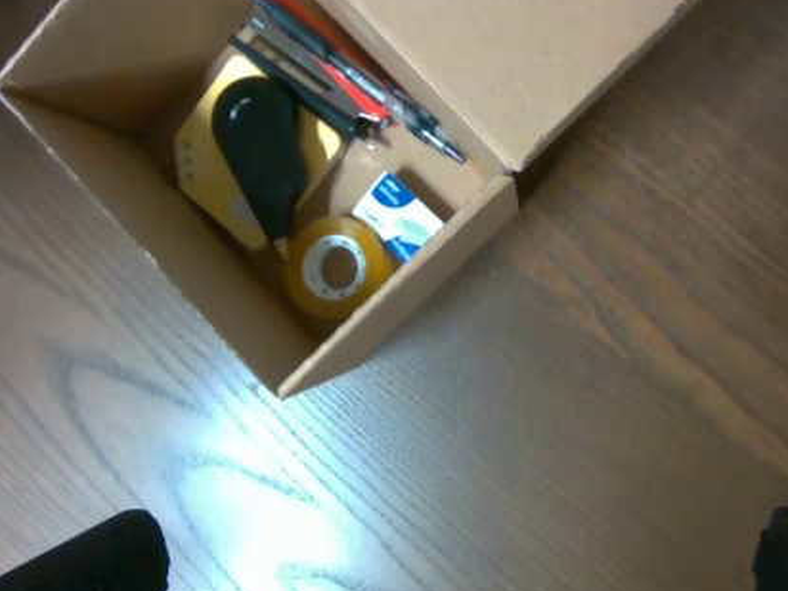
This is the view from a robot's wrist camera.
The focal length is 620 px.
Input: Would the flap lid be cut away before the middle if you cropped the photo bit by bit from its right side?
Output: yes
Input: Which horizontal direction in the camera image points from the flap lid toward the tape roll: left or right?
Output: left
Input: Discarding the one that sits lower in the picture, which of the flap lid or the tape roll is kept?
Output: the flap lid
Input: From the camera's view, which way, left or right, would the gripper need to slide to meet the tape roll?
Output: left
